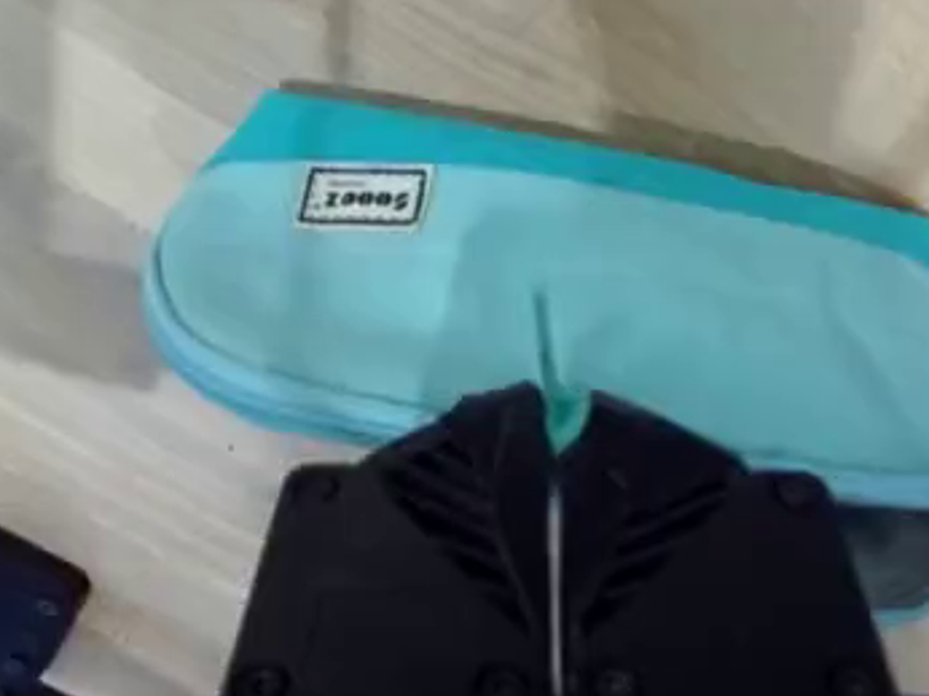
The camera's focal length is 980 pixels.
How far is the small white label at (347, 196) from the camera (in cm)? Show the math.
Physical size ~ 3.2 cm
Edge pixels: (302, 196), (422, 196)
Size in pixels = 422 - 302 = 120 px
Depth = focal length * physical size / size in pixels = 980 * 3.2 / 120 = 26.1 cm
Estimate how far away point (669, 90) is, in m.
0.278
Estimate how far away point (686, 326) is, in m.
0.225
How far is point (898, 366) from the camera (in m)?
0.226
